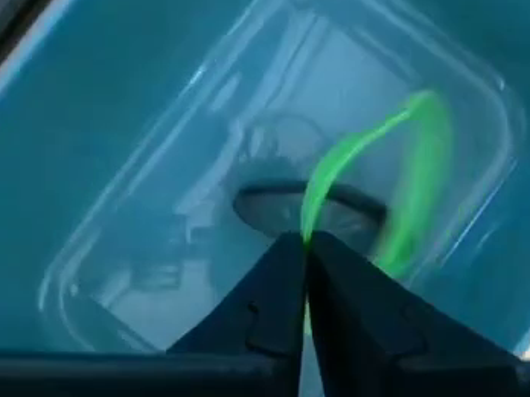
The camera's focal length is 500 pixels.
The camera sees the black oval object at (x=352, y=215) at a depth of 178 mm.
